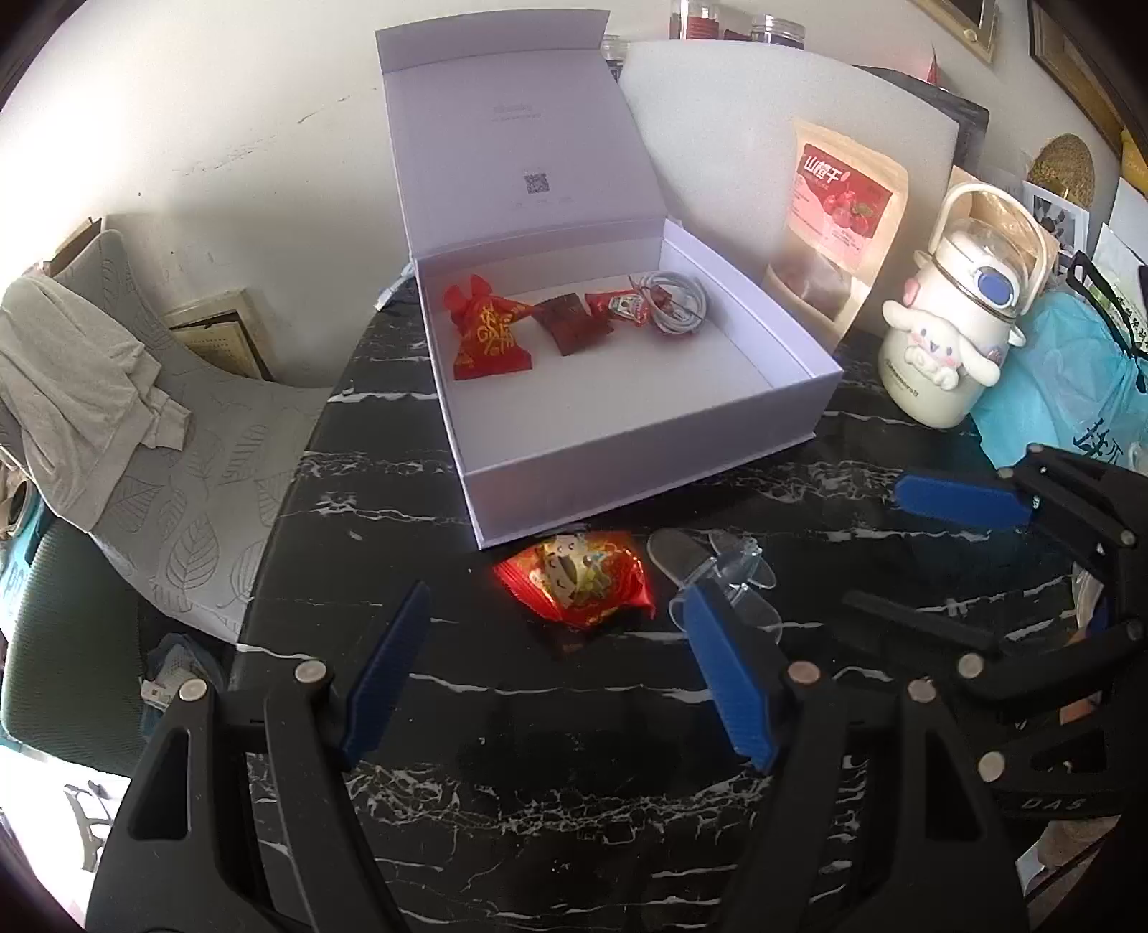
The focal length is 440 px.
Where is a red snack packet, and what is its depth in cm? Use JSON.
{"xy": [572, 578], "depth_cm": 17.9}
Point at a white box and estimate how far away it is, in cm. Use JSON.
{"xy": [492, 98], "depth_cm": 29.7}
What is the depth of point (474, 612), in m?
0.20
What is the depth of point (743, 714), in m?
0.07
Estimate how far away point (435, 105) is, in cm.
28.8
